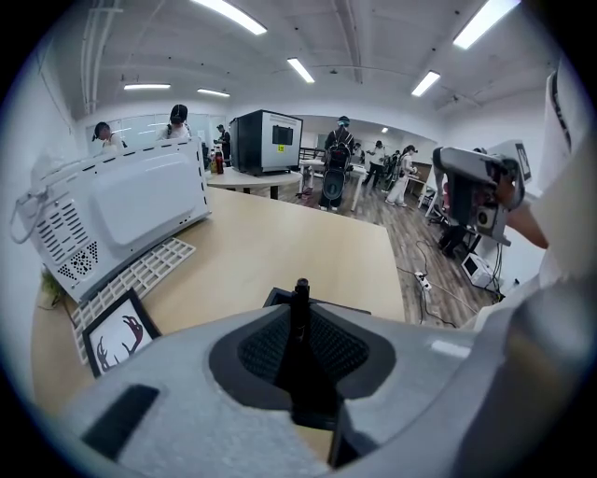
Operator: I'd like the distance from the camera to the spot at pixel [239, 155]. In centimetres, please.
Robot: 111.4 centimetres
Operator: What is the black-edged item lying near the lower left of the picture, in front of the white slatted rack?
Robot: It is a framed picture showing dark antlers on a white background.
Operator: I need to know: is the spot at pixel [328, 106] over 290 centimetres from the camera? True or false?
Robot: True
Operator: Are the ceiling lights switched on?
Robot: Yes, the ceiling lights are glowing.
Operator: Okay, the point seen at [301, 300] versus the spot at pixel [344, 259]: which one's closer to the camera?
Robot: The point seen at [301, 300]
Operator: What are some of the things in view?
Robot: Microwave-like appliances, framed picture, tables, people, ceiling lights
